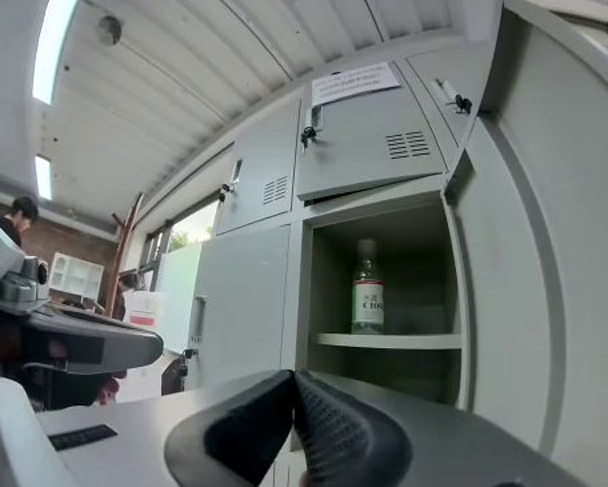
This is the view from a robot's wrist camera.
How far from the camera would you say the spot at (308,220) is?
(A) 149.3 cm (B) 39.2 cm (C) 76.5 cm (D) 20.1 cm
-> B
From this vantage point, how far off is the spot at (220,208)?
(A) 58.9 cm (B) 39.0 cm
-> A
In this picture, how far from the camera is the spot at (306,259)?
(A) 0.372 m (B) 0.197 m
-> A
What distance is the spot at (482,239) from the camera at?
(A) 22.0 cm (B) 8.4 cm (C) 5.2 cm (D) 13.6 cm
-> A
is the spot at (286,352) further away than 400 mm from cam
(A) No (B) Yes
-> A
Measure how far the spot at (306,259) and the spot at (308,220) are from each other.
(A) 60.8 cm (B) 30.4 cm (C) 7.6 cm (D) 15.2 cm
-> C
